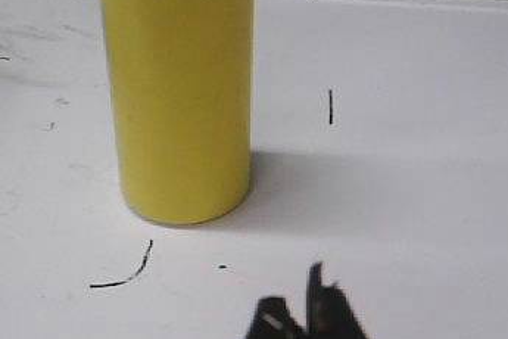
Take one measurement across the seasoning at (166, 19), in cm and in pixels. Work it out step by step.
True size ≈ 5.9 cm
Opposite edges: (104, 21), (254, 17)
Apparent size = √((254 - 104)² + (21 - 17)²) = 150 px
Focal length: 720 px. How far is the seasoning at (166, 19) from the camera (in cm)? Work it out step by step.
Distance from the camera = focal length × true size / apparent size = 720 × 5.9 / 150 = 28.3 cm
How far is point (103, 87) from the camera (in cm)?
43.2
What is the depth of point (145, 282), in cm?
30.8
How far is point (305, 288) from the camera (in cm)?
31.1
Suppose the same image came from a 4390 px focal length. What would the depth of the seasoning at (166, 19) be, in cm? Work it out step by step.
Distance from the camera = focal length × true size / apparent size = 4390 × 5.9 / 150 = 172.7 cm
